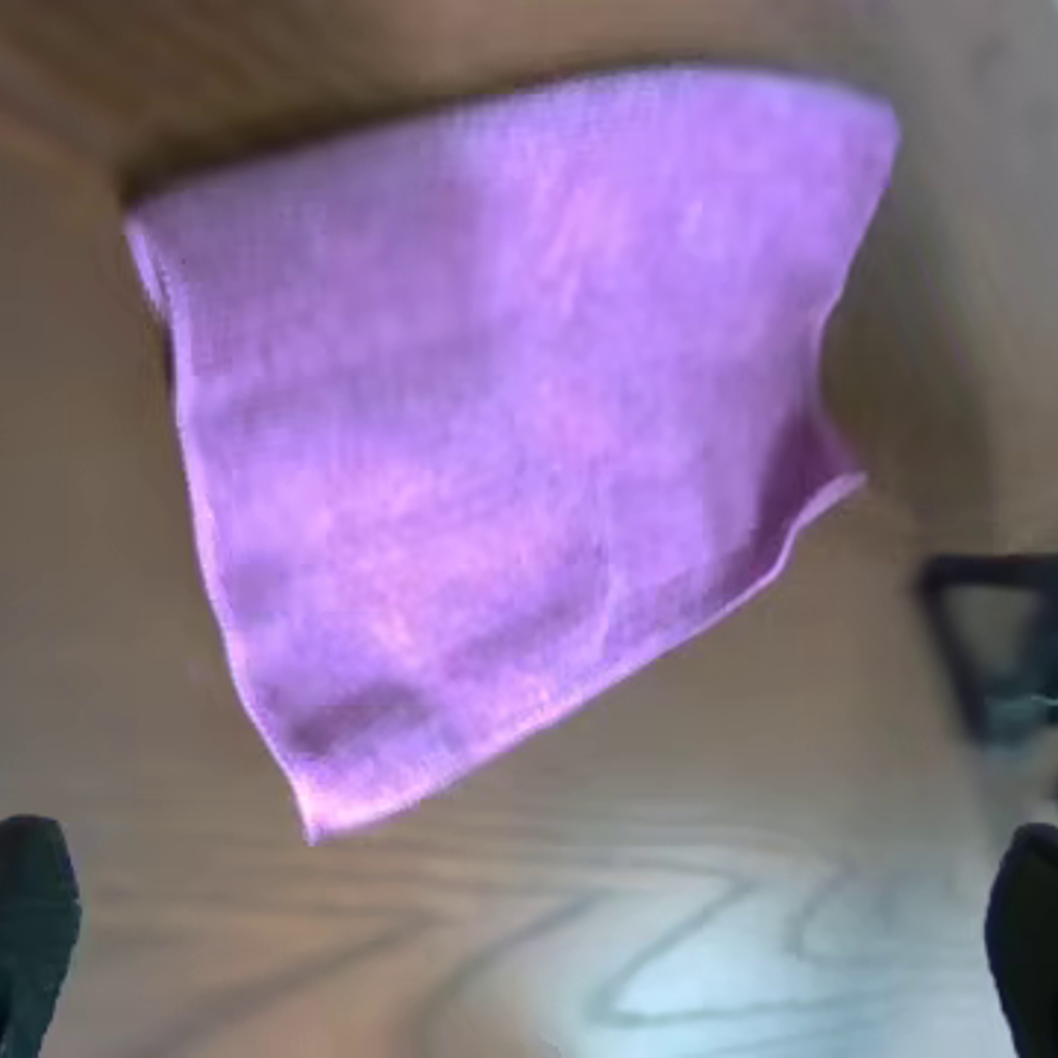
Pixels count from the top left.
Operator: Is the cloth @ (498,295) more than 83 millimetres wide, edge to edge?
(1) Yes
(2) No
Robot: (1)
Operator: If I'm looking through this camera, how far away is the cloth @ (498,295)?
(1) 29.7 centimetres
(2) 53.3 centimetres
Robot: (1)
